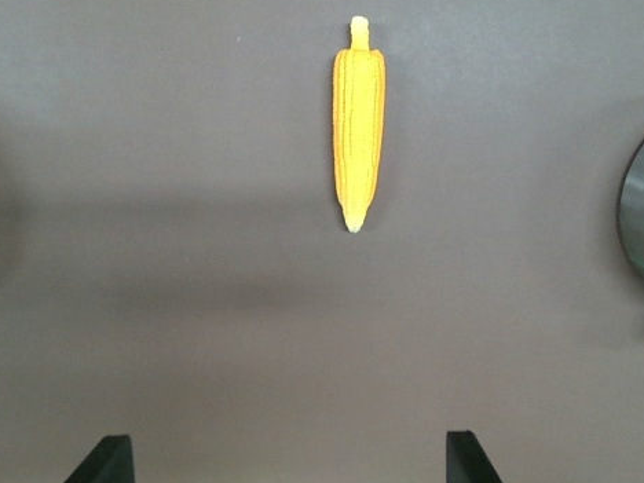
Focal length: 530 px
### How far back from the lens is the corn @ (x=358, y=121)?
The corn @ (x=358, y=121) sits about 50 cm away.

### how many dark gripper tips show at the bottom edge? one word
two

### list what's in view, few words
toy corn, part of a round grayish object, two dark gripper tips, gray surface

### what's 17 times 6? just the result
102

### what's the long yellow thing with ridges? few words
a toy ear of corn

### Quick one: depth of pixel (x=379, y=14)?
I'd estimate 52 cm.

